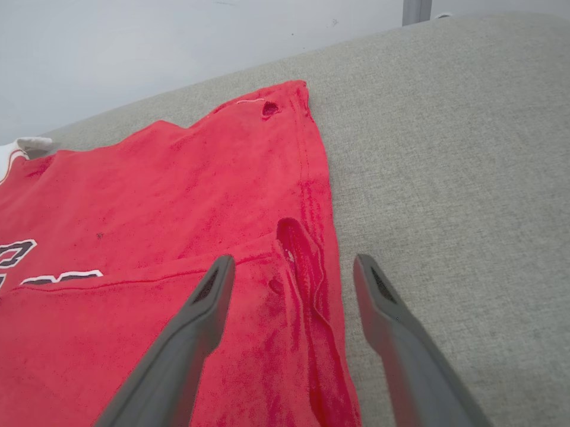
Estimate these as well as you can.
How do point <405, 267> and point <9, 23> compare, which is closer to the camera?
point <405, 267>

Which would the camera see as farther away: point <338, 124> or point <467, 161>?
point <338, 124>

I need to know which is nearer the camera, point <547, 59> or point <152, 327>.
point <152, 327>

